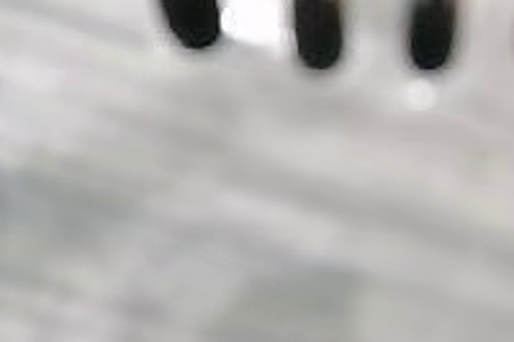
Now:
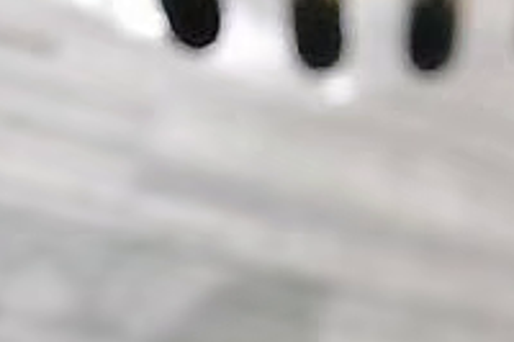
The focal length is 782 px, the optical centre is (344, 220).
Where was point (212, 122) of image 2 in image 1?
[295, 119]
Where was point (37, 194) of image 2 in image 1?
[124, 183]
